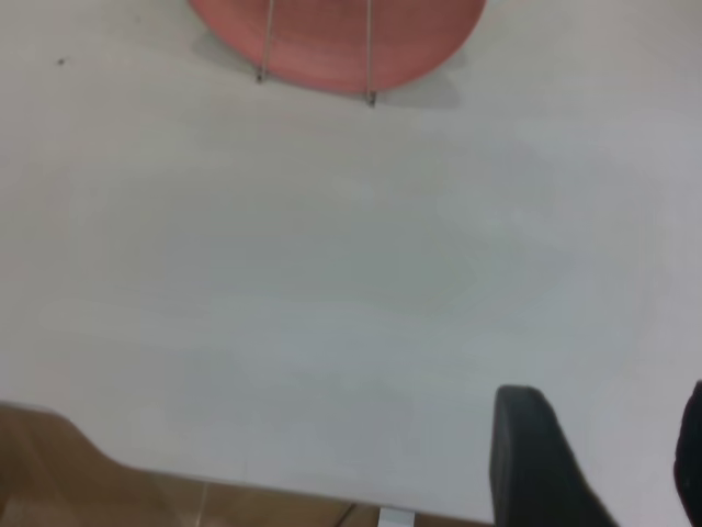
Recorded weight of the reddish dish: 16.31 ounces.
Q: Depth reading at the pink plate seen at (329, 45)?
A: It's roughly 49cm from the lens.
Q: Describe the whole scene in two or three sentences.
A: A camera looks down on a mostly empty, whitish table with a reddish, rounded dish partly in view at the top edge, crossed by two thin metal wires. Dark gripper fingers reach in from the lower right. Beyond the table's near edge, a brown floor can be seen along the bottom.
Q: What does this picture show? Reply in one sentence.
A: It shows a pale tabletop seen from above, with a reddish-pink dish held by thin metal wires at the top and dark gripper fingers at the lower right.
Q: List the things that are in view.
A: Reddish dish, thin metal wires, pale table, dark gripper fingers, brown floor
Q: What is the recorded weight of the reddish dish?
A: The recorded weight of the reddish dish is 16.31 ounces.
